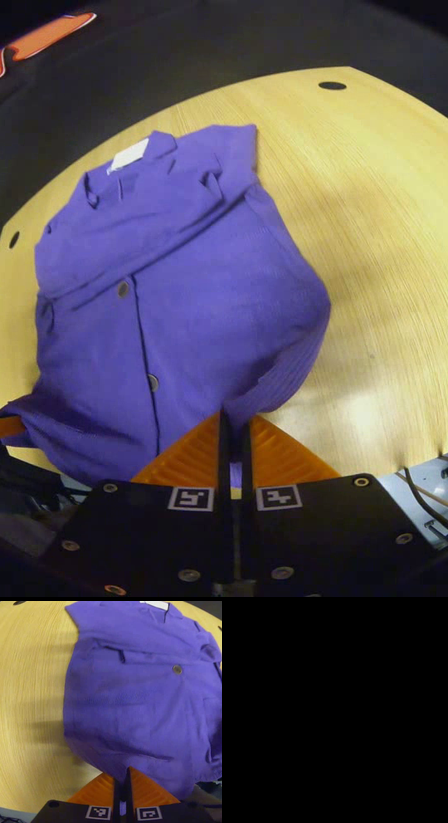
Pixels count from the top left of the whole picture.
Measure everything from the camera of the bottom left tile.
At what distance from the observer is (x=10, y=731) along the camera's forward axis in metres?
0.20

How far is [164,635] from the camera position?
28.6cm

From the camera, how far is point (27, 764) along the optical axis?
20.1cm

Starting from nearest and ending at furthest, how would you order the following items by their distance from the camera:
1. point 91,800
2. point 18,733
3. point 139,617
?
1. point 91,800
2. point 18,733
3. point 139,617

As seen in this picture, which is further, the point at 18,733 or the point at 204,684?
the point at 204,684

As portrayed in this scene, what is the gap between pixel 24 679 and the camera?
216 mm

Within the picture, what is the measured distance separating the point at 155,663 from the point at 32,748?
31.1cm

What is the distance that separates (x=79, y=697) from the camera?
241mm

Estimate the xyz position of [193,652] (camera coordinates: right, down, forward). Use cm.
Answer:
(22.0, -18.6, 29.9)

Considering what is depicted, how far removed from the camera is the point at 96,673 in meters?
0.25

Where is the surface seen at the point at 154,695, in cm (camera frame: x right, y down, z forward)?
(8.6, -3.8, 26.8)

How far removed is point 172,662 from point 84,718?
0.24 meters

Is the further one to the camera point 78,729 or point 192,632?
point 192,632

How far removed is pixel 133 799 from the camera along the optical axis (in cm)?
8.0

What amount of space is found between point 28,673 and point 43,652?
0.06 meters

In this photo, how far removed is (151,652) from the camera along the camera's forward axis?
0.902 ft

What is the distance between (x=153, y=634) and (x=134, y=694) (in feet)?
0.62
